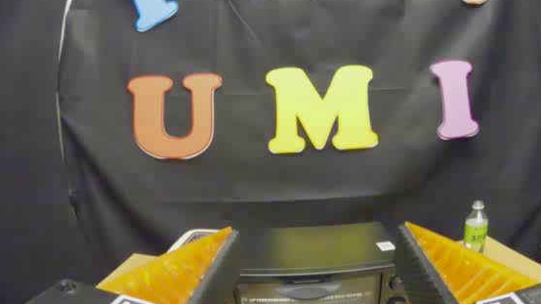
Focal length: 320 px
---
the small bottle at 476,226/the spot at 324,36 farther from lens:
The spot at 324,36.
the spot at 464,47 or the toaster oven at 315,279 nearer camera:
The toaster oven at 315,279.
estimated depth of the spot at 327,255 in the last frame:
54.0 cm.
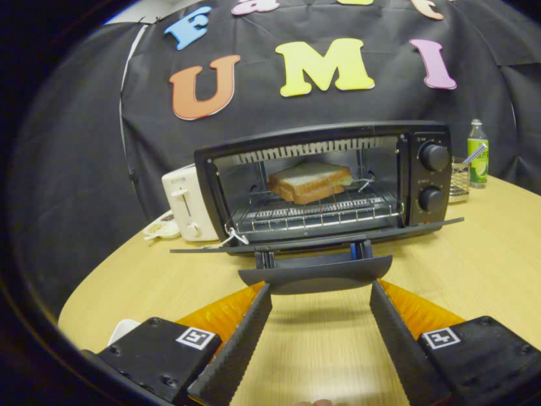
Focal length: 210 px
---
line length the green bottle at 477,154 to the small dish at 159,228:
72.6 cm.
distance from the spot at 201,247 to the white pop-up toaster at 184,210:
8.4 cm.
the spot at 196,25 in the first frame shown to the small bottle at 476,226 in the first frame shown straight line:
111.7 cm.
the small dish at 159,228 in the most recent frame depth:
48.1 cm.
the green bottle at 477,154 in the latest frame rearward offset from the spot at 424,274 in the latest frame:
6.5 cm.
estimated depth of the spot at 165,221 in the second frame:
51.9 cm.
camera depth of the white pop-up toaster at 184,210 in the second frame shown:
38.2 cm.
